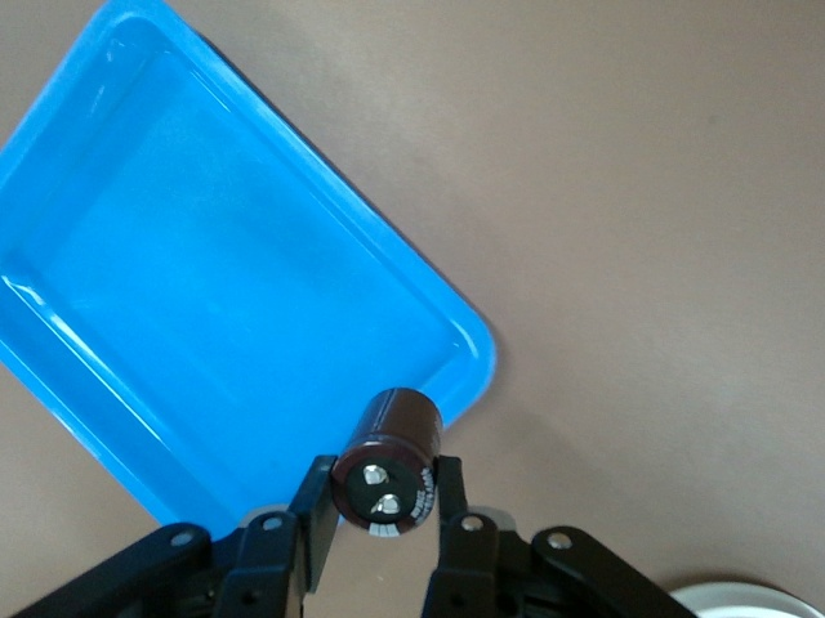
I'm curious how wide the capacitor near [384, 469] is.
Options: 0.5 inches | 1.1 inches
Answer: 1.1 inches
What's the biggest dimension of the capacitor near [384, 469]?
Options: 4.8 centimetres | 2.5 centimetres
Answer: 4.8 centimetres
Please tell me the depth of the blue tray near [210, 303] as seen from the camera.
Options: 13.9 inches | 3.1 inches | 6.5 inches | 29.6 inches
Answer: 13.9 inches
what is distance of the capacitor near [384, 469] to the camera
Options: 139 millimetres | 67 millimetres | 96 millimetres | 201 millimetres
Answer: 139 millimetres
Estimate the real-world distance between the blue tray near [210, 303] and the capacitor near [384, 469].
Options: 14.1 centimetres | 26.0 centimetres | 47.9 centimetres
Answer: 26.0 centimetres
